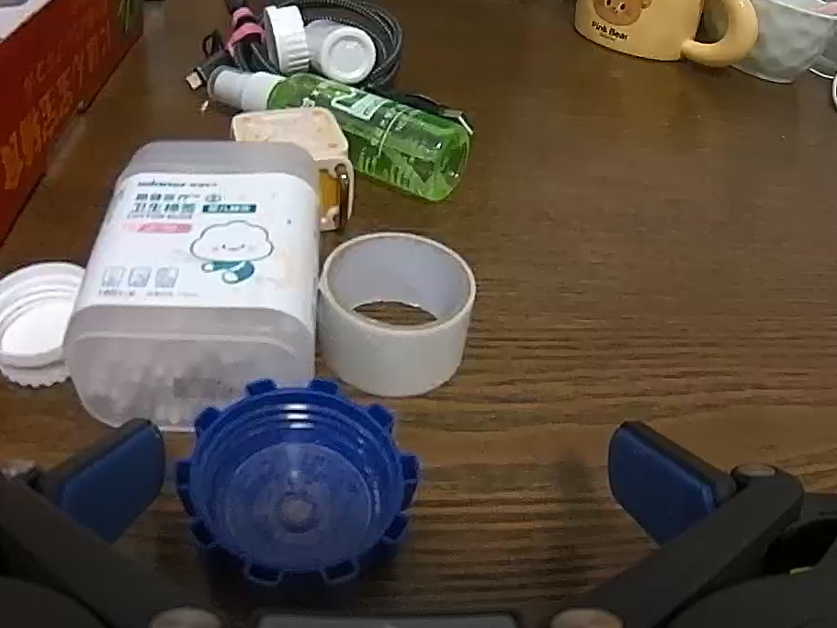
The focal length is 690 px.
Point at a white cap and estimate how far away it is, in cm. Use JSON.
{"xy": [343, 51], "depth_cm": 32.4}
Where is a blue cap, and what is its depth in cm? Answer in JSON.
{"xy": [297, 483], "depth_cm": 15.1}
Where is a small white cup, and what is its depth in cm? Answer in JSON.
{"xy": [792, 30], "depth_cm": 42.5}
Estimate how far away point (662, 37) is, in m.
0.449
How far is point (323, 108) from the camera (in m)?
0.278
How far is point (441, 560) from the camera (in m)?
0.154
